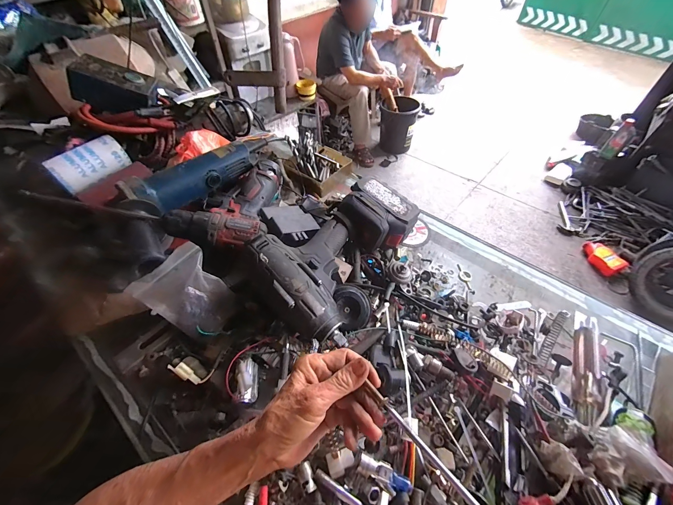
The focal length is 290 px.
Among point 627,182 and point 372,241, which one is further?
point 627,182

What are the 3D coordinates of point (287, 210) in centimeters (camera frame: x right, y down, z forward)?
(-8.2, -7.0, 48.3)

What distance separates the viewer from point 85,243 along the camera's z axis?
485mm

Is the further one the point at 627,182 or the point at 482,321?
the point at 627,182

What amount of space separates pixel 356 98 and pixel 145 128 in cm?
179.4

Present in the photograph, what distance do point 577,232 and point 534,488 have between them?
2.137 metres

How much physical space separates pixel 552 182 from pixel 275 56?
8.059 ft

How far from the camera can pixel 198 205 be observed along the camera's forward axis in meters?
0.501

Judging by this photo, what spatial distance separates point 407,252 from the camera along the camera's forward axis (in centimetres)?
49.1

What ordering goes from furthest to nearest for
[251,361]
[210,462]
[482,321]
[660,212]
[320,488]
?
[660,212], [482,321], [251,361], [320,488], [210,462]

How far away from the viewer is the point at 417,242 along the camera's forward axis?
50.5 cm

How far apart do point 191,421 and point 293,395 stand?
158mm

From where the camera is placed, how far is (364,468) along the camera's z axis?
0.287m

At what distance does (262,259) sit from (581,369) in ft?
1.350

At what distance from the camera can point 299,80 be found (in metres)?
1.826

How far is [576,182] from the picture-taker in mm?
2157

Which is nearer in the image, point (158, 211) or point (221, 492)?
point (221, 492)

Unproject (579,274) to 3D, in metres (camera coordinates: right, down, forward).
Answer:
(1.455, 0.133, 1.728)

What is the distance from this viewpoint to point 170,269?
37.1 centimetres

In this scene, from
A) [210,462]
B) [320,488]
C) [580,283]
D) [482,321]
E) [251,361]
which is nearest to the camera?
[210,462]

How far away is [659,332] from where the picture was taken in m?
0.398

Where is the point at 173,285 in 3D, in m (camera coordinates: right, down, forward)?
(-0.209, 0.042, 0.370)

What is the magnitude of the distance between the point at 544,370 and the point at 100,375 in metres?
0.576
